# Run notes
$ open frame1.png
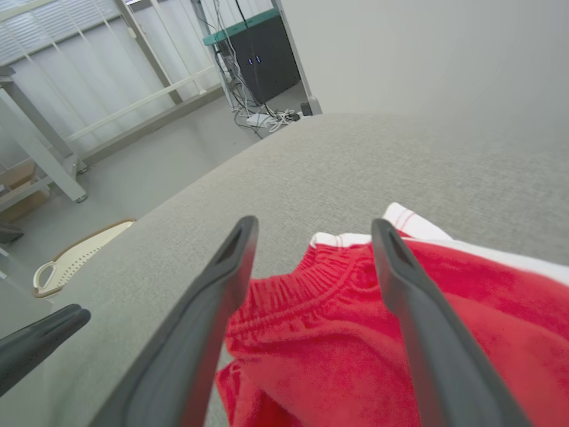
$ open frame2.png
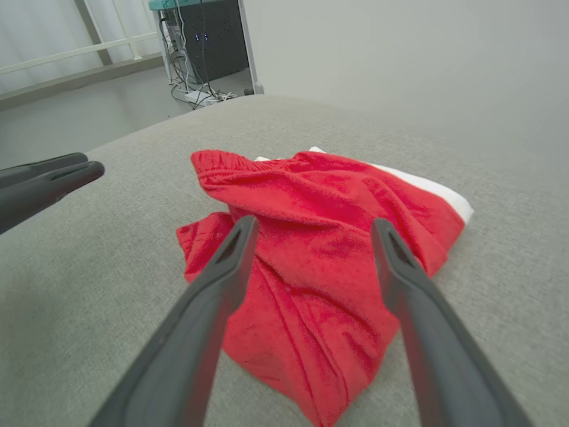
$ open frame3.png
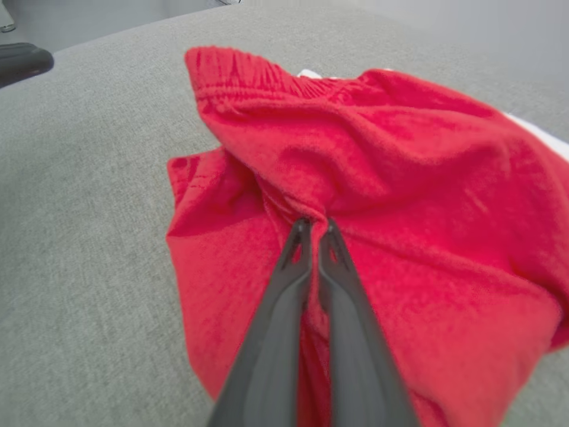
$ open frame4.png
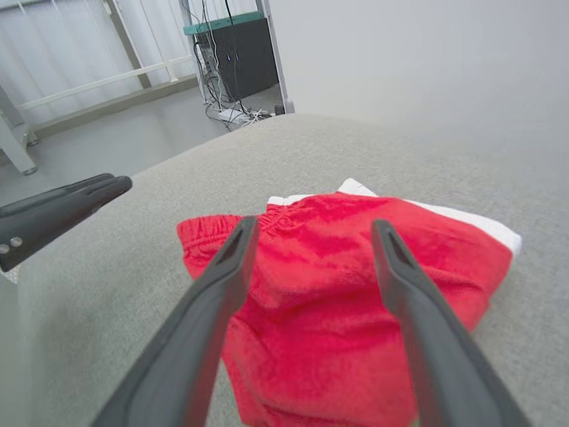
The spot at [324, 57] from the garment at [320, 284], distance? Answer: ~83.3 centimetres
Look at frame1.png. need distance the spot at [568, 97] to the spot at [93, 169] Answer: ~261.5 centimetres
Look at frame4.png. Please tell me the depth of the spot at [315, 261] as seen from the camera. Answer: ~14.6 centimetres
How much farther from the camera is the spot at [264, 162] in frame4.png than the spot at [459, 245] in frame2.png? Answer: 18.9 centimetres
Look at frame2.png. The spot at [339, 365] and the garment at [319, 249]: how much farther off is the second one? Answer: ~2.9 centimetres
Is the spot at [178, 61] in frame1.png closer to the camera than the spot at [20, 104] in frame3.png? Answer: no
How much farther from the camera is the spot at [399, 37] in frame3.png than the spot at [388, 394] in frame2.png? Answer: 16.4 centimetres
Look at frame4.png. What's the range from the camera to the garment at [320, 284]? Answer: ~13.0 centimetres
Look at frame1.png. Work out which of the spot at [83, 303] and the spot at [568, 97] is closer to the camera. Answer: the spot at [83, 303]
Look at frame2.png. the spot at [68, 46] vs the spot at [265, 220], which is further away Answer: the spot at [68, 46]
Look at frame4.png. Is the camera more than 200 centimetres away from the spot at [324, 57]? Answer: no
